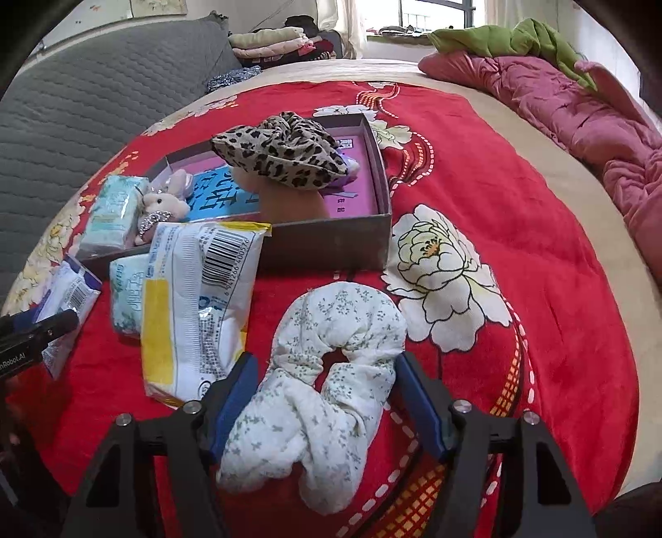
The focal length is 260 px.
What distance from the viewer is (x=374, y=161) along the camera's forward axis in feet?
0.639

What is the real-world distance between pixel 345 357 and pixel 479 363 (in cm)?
6.3

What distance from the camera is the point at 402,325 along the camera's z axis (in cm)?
11.5

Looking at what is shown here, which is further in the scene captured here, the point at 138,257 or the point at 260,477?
the point at 138,257

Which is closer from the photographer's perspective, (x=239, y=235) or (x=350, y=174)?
(x=239, y=235)

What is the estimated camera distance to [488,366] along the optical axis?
94 millimetres

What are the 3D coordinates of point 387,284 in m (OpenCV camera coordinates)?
(0.034, -0.003, 0.145)

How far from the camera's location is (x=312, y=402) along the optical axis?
89mm

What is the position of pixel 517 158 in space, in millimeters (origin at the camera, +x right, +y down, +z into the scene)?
(249, -173, 231)

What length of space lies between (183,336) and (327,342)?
0.075m

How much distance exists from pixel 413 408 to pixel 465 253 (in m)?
0.093

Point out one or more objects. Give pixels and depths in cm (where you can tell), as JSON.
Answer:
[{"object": "pink quilt", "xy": [579, 120]}, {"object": "small green tissue pack", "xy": [126, 298], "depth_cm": 12.8}, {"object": "plush bunny", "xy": [164, 207], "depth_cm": 17.9}, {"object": "white floral scrunchie", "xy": [327, 373]}, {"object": "shallow dark box", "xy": [327, 242], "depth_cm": 13.9}, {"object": "yellow-and-white packet", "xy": [199, 302], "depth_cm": 11.6}]

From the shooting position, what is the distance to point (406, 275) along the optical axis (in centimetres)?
14.4

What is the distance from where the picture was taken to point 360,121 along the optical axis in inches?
10.57

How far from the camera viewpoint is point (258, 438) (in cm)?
7.6

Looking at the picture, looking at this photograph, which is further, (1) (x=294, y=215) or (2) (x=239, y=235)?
(1) (x=294, y=215)

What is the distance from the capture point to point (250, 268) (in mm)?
118

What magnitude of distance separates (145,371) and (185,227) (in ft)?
0.281
